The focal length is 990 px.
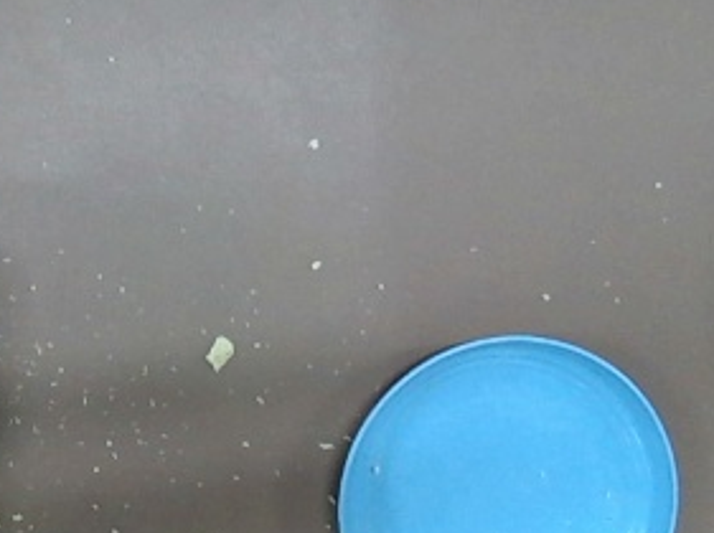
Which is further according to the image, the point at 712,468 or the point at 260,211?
the point at 712,468

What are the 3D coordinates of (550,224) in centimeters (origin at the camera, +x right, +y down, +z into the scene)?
(11.0, -2.4, 59.5)

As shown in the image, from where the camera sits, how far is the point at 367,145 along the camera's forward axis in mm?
572

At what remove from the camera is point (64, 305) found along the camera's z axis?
1.799 feet

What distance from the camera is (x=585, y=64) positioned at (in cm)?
59.1

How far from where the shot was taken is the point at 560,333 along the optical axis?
0.60m

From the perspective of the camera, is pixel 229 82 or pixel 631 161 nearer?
pixel 229 82

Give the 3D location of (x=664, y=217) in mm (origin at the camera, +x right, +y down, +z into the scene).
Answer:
(177, -28, 606)

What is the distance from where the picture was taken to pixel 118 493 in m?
0.56

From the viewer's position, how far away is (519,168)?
23.19 inches

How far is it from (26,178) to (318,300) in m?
0.18

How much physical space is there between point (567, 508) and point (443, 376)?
112mm

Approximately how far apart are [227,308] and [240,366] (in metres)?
0.04

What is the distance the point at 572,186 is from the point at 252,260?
19.1cm

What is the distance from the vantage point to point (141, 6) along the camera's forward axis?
544 millimetres

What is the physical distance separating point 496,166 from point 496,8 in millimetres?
89

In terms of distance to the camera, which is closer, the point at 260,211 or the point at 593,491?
the point at 260,211

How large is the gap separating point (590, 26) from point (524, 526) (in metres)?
0.29

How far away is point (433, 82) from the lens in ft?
1.89

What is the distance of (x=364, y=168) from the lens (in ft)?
1.88

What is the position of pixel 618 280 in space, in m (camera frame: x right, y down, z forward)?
(0.151, 0.009, 0.605)
